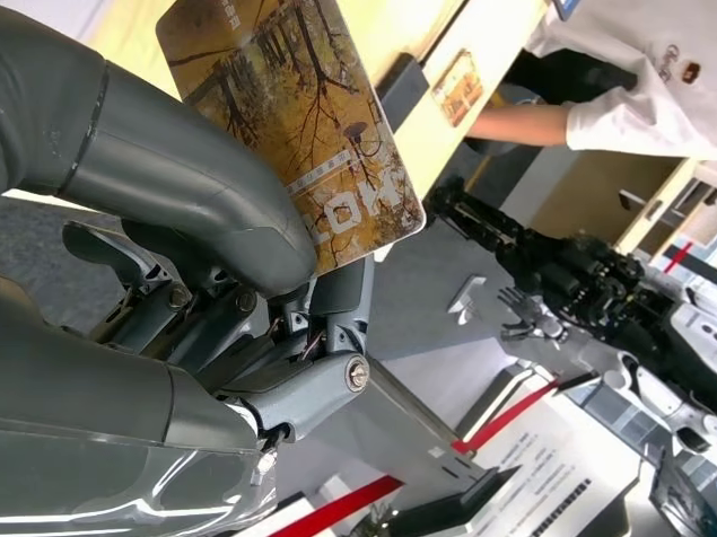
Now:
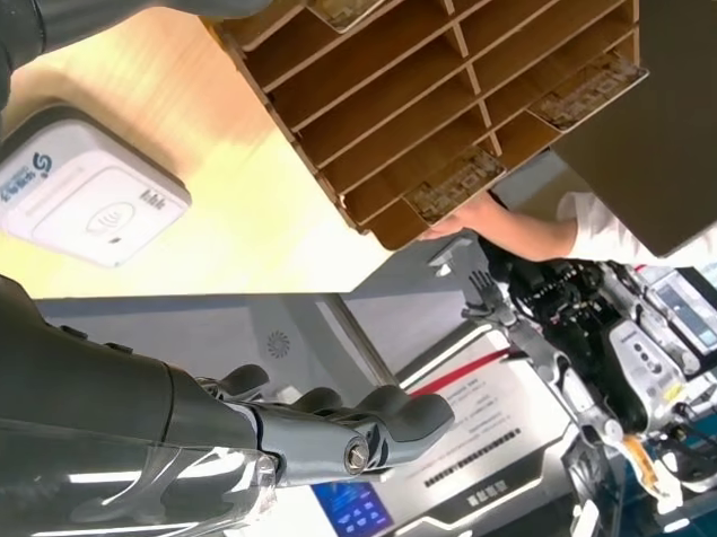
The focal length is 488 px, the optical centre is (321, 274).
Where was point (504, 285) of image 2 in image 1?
[538, 298]
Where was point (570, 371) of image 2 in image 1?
[642, 370]
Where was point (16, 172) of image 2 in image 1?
out of view
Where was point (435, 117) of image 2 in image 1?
out of view
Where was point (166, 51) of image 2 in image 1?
out of view
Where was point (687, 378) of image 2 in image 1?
out of view
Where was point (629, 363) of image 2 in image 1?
[704, 348]
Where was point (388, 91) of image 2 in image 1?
out of view
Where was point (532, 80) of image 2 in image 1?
out of view
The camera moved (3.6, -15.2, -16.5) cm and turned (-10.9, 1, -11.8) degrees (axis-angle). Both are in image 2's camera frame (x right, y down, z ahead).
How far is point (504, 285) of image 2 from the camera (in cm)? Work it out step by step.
Match in image 1: (538, 298)
Lens distortion: small
With the camera's turn undone = (538, 298) rotated by (10.9, -1, 11.8) degrees = (528, 249)
Parallax in y = 249 - 285 = -36 px
Pixels from centre = 249 - 274 = -25 px
Depth = (focal length · move down - pixels from centre · move ahead) / parallax = (488 · (-15.2) - (-25) · (-16.5)) / (-36) = (-7417.6 - 412.5) / (-36) = -7830.1 / (-36) = 217.5 cm
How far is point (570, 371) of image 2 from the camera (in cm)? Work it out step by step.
Match in image 1: (642, 370)
Lens distortion: small
With the camera's turn undone = (642, 370) rotated by (10.9, -1, 11.8) degrees = (605, 336)
Parallax in x = 605 - 570 = 35 px
Pixels from centre = 605 - 321 = 284 px
Depth = (focal length · move right - pixels from centre · move ahead) / parallax = (488 · 3.6 - 284 · (-16.5)) / 35 = (1756.8 - (-4686)) / 35 = 6442.8 / 35 = 184.1 cm
